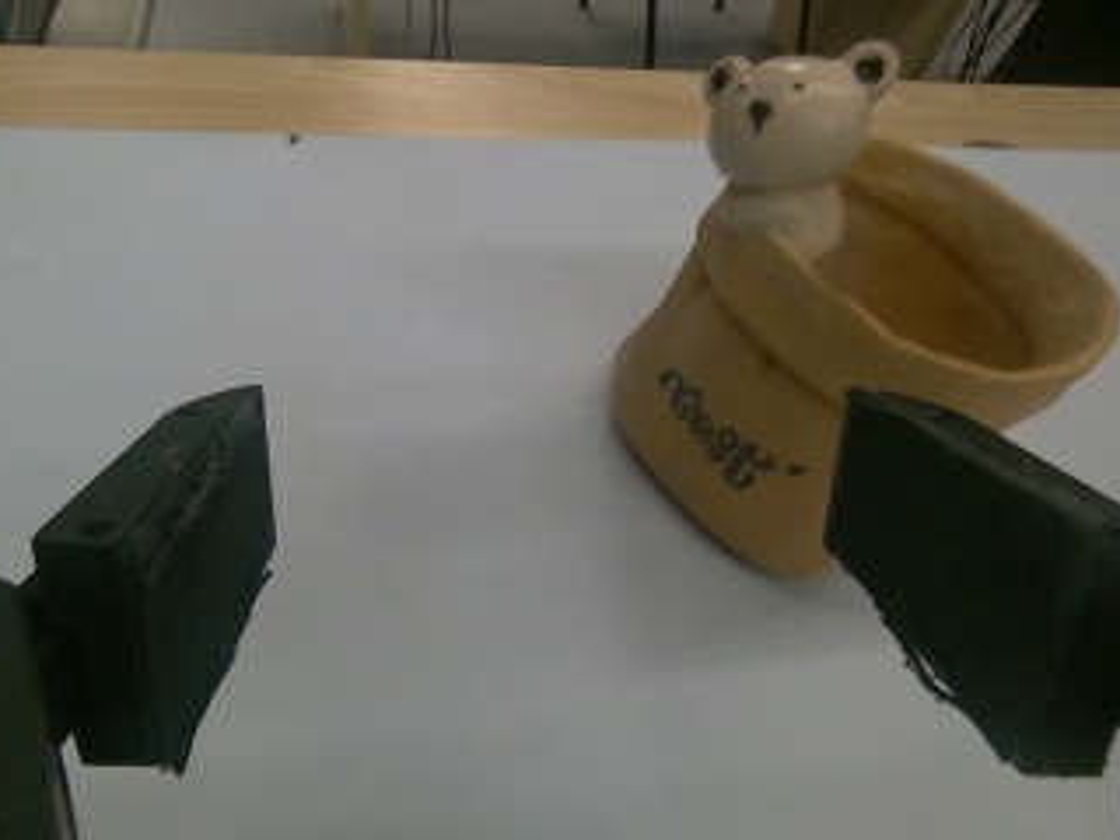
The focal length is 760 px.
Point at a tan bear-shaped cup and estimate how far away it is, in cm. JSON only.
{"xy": [876, 278], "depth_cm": 19.0}
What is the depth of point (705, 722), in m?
0.163
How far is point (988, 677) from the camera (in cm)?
7.5
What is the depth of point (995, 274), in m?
0.169
